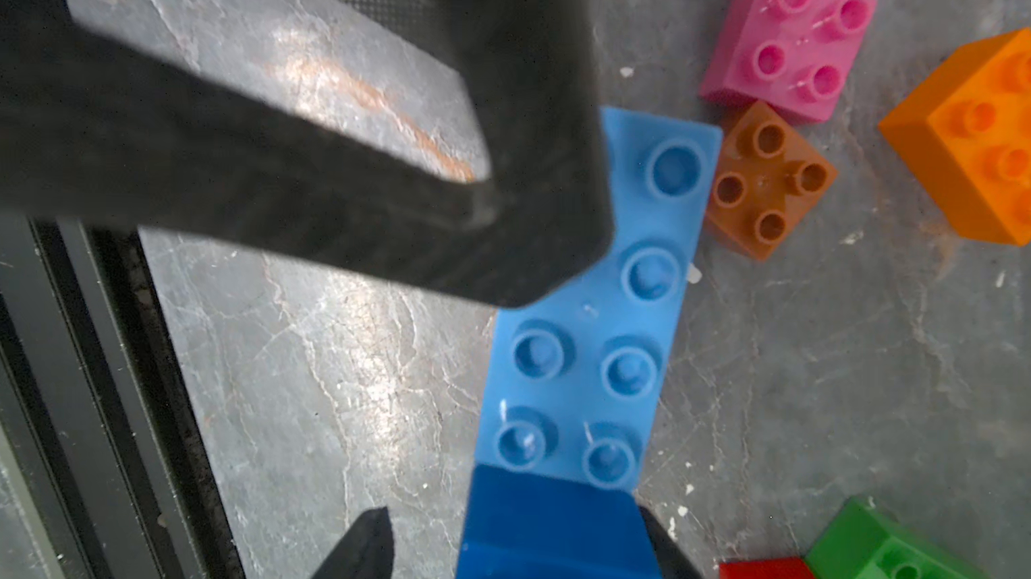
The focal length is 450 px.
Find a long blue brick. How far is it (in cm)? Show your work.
Position in the image: (581, 348)
Edges: (549, 475), (638, 113)
Span in the image = √((638 - 549)² + (475 - 113)²) = 373 px
True span ≈ 6.2 cm
Distance from the camera = focal length × true span / span in the image = 450 × 6.2 / 373 = 7.5 cm
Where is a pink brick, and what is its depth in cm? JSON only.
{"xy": [797, 19], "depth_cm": 12.2}
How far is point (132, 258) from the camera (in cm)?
16.6
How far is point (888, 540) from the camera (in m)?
0.153
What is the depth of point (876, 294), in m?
0.156
